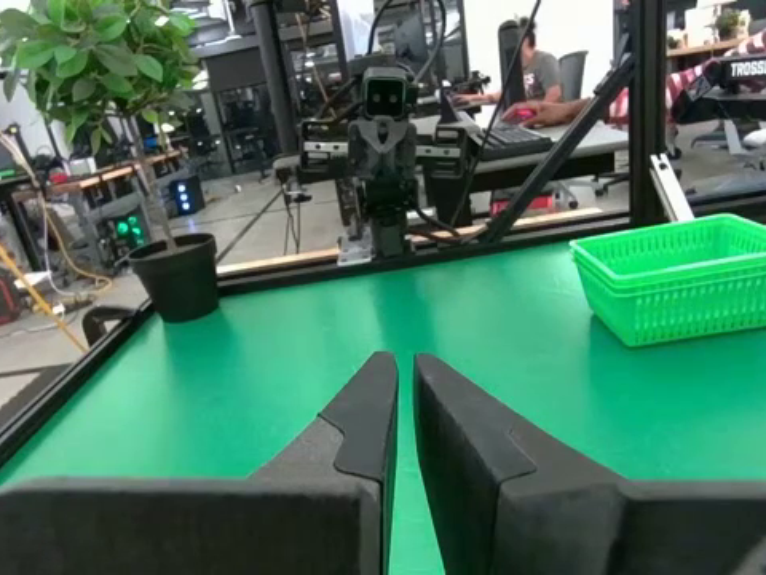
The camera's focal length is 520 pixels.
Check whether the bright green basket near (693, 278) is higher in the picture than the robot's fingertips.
Yes.
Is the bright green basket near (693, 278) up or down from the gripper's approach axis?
Down.
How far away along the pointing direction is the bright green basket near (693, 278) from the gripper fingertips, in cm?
About 29.9cm.
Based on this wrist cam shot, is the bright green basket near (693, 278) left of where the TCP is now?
No.
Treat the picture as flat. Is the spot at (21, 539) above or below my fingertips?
Below.
